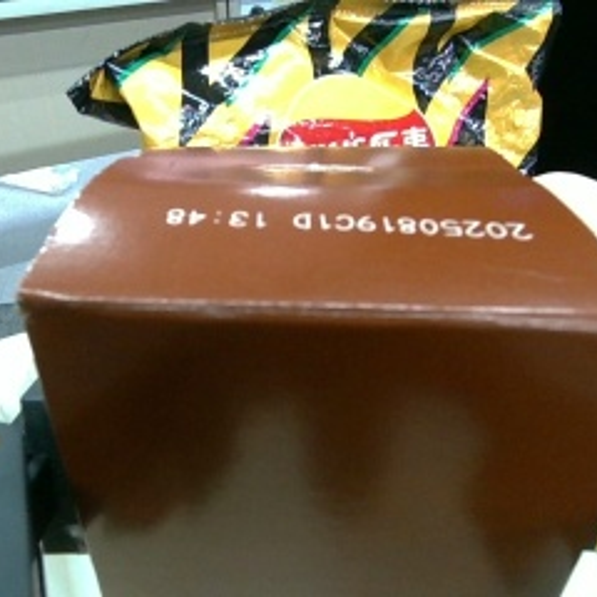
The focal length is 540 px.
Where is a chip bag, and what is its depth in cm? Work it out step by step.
Pixel: (376, 73)
Endpoints: (105, 59), (532, 85)
Apparent size = sqrt((532 - 105)^2 + (85 - 59)^2) = 428 px
Actual size: about 14.4 cm
Distance from the camera = focal length * actual size / apparent size = 540 * 14.4 / 428 = 18.2 cm
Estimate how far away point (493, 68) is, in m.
0.188
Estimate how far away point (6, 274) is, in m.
1.549
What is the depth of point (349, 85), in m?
0.176
